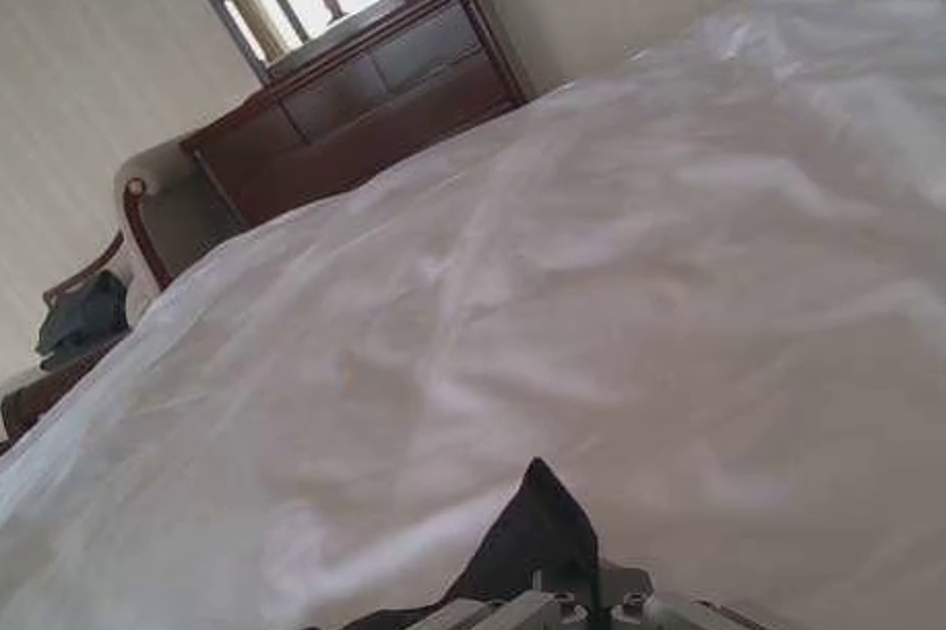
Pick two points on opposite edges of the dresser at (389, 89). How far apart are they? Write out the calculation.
Physical span ≈ 114.1 cm
Edge pixels: (209, 179), (498, 36)
Span in pixels = √((498 - 209)² + (179 - 36)²) = 322 px
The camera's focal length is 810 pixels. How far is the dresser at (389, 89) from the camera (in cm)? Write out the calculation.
Depth = focal length · physical span / span in pixels = 810 · 114.1 / 322 = 287.0 cm
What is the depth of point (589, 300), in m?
0.467
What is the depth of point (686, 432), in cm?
32.2
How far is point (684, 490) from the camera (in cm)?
29.6
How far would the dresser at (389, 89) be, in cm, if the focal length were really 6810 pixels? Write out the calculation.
Depth = focal length · physical span / span in pixels = 6810 · 114.1 / 322 = 2413.1 cm
